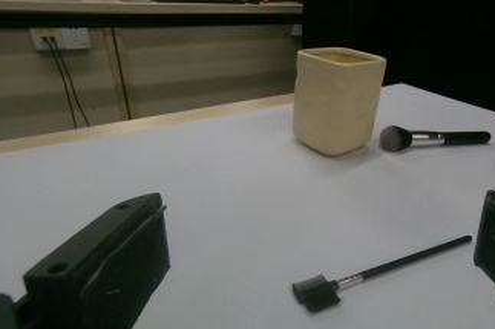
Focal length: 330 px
Calculate the distance from the black makeup brush seen at column 313, row 291 to the cream square cup seen at column 339, row 83. A rough figure will do. Spell it out. Answer: twenty-two centimetres
The cream square cup seen at column 339, row 83 width? A rough figure will do. Spell it out. Answer: ten centimetres
